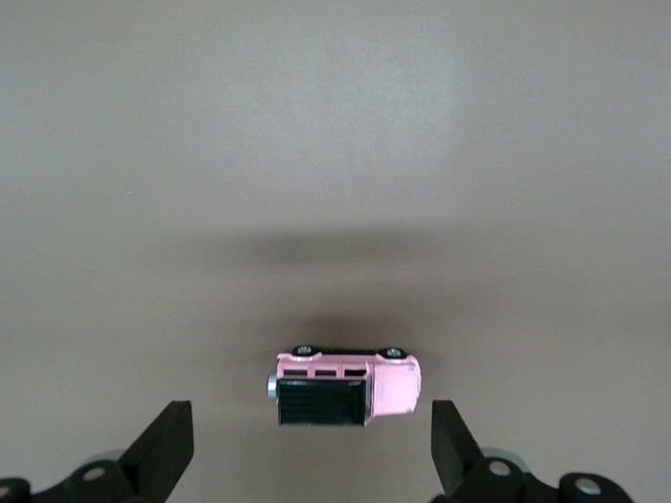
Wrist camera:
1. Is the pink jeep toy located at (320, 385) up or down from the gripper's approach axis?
down
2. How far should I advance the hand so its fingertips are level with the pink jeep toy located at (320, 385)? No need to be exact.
about 155 millimeters
